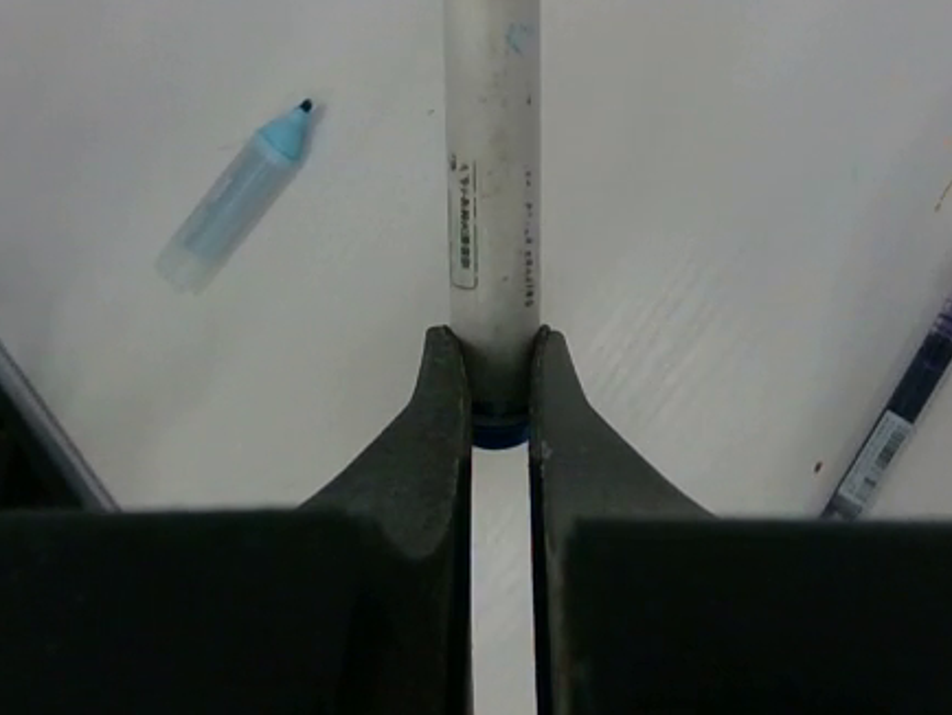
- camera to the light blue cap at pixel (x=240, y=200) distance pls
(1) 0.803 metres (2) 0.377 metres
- 2
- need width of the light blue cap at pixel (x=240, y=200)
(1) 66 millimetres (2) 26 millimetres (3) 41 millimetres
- 2
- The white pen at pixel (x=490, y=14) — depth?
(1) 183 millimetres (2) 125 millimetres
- 2
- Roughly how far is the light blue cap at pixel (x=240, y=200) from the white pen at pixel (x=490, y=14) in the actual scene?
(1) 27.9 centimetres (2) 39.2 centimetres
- 1
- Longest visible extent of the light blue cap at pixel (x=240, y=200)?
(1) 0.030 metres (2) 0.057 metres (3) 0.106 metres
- 3
